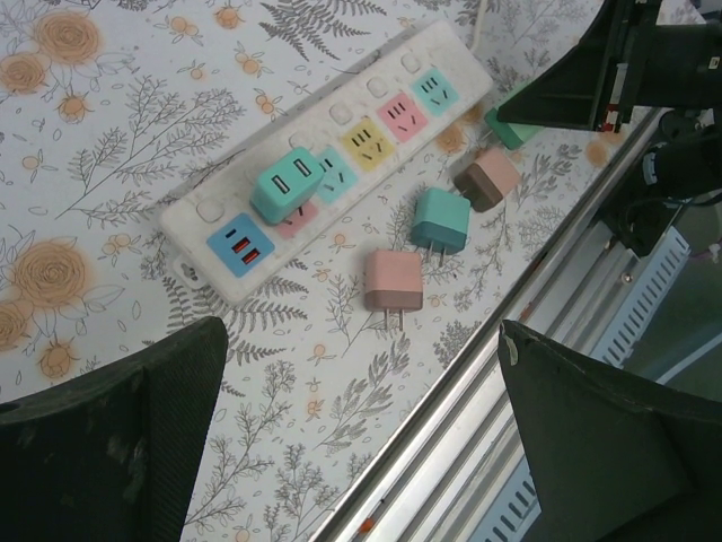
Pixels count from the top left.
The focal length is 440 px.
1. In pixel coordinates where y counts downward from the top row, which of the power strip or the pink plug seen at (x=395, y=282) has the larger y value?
the pink plug
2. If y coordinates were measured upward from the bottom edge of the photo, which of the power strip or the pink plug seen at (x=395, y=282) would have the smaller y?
the pink plug
